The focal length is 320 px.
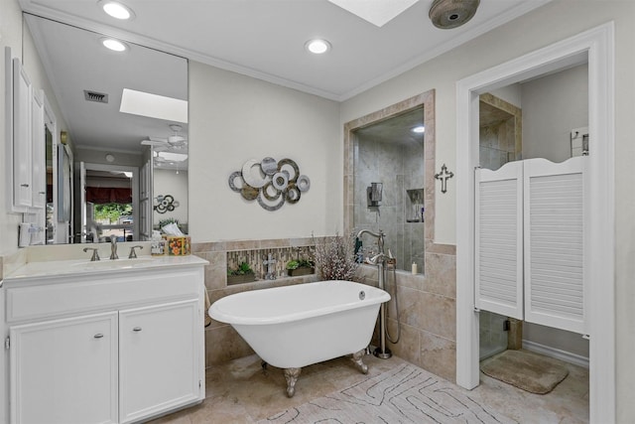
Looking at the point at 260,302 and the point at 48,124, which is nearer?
the point at 48,124

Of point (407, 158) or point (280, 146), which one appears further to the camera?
point (407, 158)

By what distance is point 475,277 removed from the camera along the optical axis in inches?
95.8

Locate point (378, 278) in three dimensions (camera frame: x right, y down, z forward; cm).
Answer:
(59, 65, 315)

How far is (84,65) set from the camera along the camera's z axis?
7.78 ft

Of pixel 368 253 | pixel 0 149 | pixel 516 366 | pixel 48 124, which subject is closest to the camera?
pixel 0 149

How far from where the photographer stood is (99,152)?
96.2 inches

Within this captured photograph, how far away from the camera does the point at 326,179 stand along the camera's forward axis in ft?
11.8

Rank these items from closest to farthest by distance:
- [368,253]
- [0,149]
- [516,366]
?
[0,149] < [516,366] < [368,253]

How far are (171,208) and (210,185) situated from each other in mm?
382

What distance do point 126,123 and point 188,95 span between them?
53 centimetres

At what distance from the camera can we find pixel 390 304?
10.1 feet

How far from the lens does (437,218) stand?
2660mm

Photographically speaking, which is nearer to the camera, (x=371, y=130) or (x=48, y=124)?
(x=48, y=124)

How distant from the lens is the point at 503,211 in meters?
2.31

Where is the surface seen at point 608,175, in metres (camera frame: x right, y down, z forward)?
(1.58, -0.20, 1.76)

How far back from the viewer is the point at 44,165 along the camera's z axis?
2.13 metres

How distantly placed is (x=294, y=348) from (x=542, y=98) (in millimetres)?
3275

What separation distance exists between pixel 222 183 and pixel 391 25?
1.86 meters

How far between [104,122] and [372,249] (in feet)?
9.28

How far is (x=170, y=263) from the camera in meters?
2.07

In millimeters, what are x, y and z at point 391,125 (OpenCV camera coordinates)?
(801, -935, 3500)

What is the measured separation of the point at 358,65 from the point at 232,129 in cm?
129
